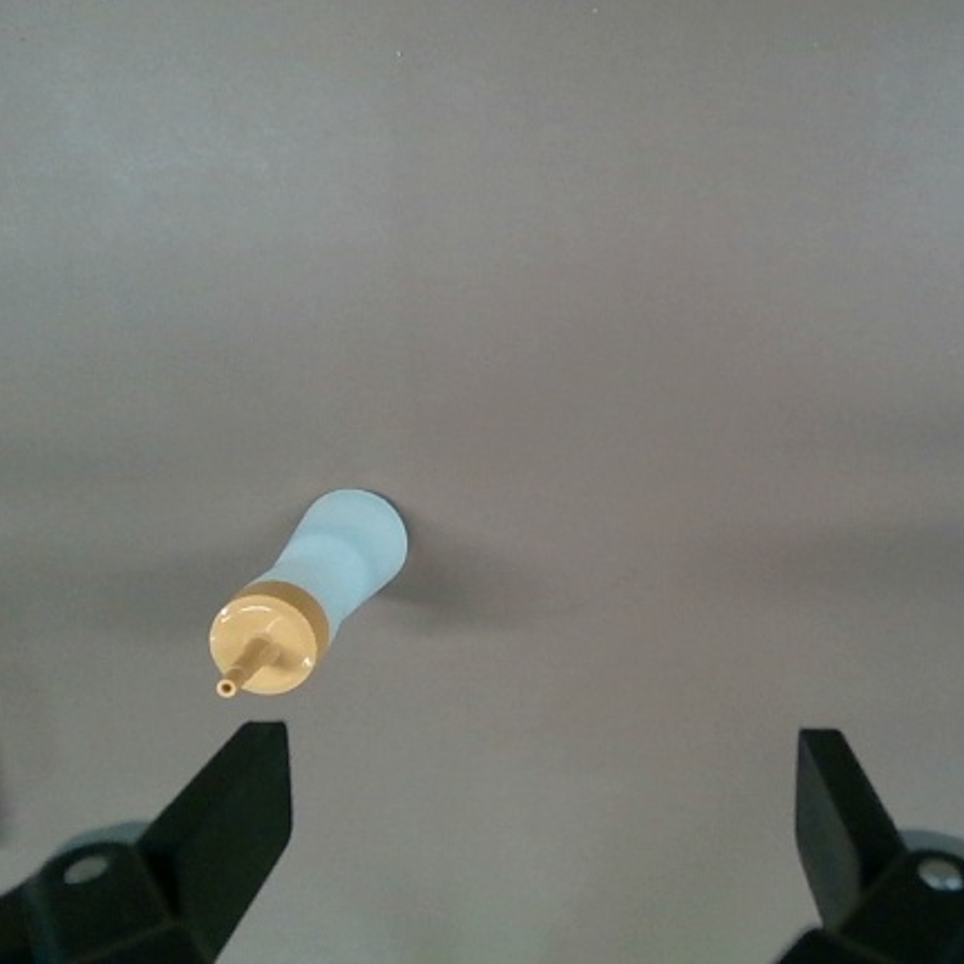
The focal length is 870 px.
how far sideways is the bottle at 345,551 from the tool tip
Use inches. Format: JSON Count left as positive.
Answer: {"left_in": 5.3}
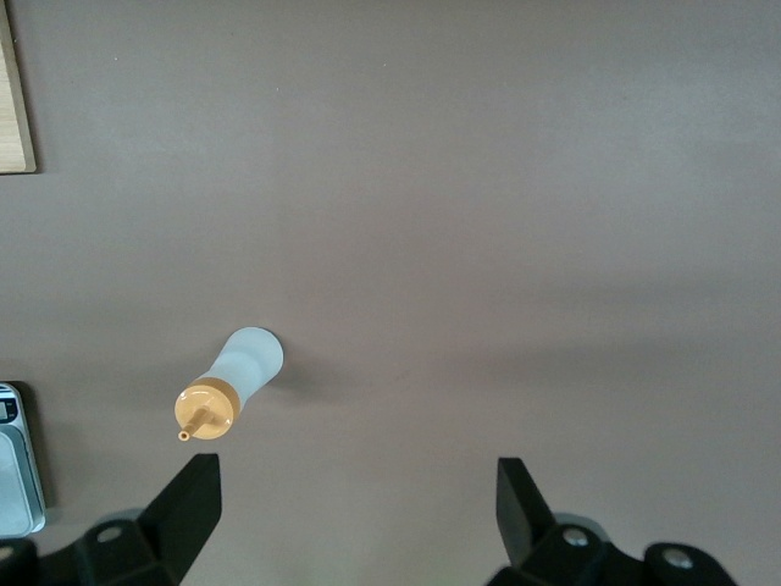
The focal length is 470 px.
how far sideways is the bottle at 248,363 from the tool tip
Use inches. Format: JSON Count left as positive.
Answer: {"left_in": 5.3}
